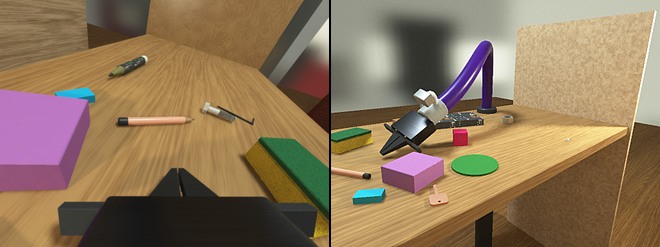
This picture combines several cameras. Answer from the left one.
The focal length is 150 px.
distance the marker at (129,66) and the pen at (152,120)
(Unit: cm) About 15.9 cm apart.
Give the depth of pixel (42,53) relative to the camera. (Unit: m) Somewhere near 0.595 m.
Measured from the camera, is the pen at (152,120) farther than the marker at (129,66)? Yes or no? no
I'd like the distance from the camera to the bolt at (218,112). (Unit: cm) The bolt at (218,112) sits about 23.8 cm away.
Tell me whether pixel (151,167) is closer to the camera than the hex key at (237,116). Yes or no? yes
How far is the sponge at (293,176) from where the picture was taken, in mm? The depth is 131 mm.
